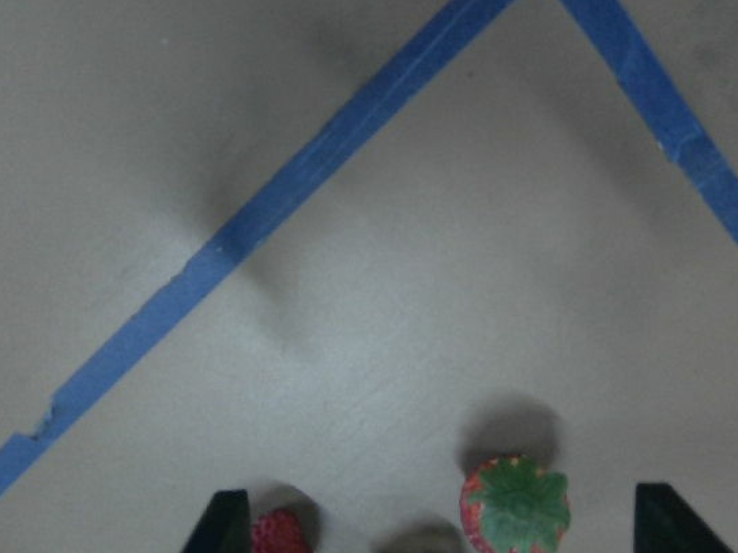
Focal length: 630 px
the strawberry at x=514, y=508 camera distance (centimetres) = 17.0
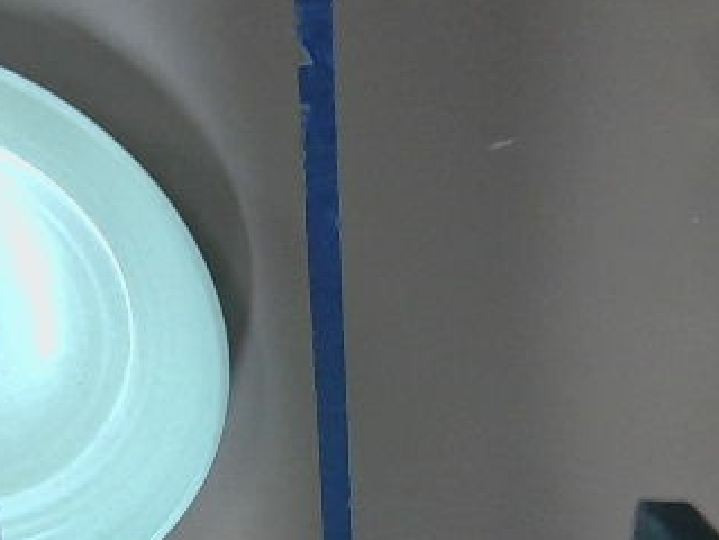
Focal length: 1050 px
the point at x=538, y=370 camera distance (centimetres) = 33.5
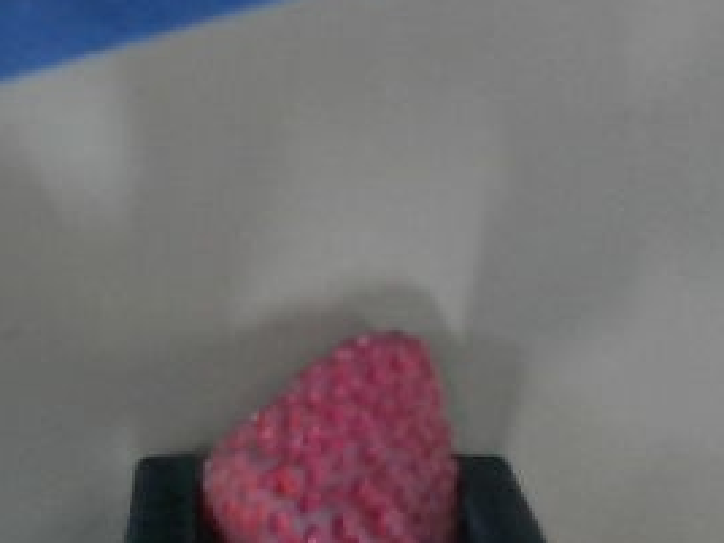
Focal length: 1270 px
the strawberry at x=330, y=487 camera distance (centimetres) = 13.6
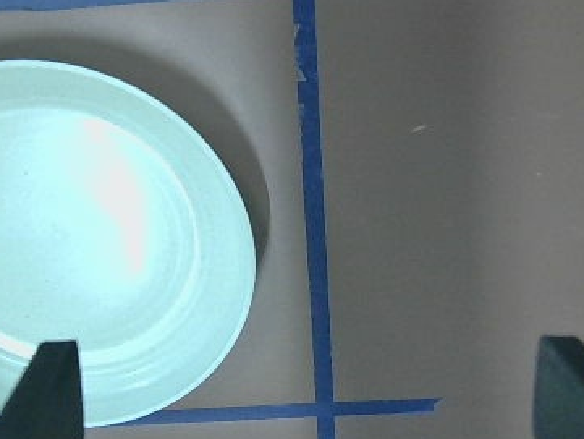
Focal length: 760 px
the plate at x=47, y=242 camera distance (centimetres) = 37.1
